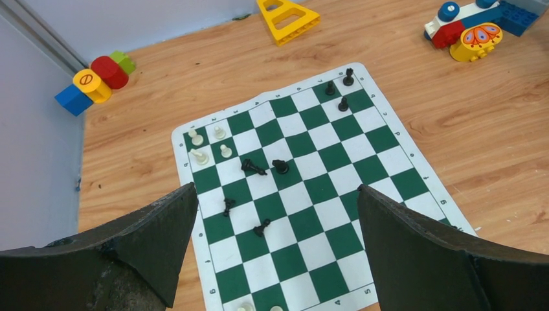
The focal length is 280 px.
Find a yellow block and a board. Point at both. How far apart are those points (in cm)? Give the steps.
Yellow block: at (481, 37), depth: about 41.8 cm
Board: at (298, 269), depth: about 34.1 cm
Gap across the image: about 42.5 cm
Depth gap = 41.8 - 34.1 = 7.7 cm
Straight-line distance = sqrt(gap across the image^2 + depth gap^2) = sqrt(42.5^2 + 7.7^2) = 43.2 cm
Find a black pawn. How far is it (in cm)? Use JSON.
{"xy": [281, 165], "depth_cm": 38.8}
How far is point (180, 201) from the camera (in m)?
0.12
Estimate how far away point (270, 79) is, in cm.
47.8
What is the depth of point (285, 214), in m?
0.37
